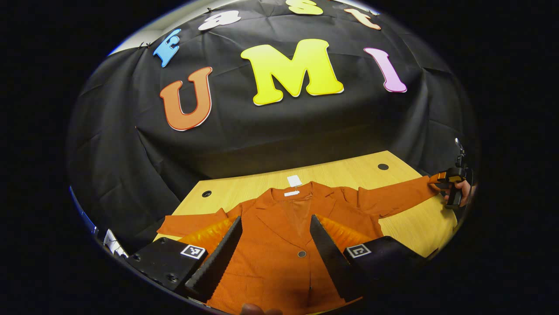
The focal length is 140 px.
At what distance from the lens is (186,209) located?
50.5 centimetres

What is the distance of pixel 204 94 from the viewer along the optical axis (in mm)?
473

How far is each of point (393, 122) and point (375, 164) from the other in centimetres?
26.0

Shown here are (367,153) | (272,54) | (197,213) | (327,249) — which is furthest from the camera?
(367,153)

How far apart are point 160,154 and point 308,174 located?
2.769ft

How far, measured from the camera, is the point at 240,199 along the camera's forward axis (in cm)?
53.1

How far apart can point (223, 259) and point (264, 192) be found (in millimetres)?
484

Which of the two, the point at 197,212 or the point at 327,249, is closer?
the point at 327,249

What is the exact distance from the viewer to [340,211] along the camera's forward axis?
0.36m

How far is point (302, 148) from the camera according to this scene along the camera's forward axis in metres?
0.59

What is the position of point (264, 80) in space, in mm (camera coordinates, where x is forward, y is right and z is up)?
(449, -53, 345)

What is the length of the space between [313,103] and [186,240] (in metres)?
0.55

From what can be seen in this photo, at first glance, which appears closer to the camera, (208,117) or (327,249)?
(327,249)

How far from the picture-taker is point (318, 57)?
1.276 ft

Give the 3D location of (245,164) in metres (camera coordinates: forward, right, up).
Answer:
(0.641, -0.153, -0.021)

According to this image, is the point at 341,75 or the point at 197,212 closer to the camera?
the point at 341,75

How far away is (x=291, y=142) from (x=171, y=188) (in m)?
0.79

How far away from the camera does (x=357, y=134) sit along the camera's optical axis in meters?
0.53

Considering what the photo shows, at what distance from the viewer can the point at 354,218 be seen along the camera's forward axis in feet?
1.05

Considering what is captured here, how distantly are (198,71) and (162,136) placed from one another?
0.43 m

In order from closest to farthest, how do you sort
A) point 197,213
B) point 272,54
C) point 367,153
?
point 272,54 → point 197,213 → point 367,153

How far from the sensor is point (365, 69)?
1.262 ft

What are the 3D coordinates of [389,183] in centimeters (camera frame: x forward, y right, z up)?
(38.8, 41.1, -9.7)
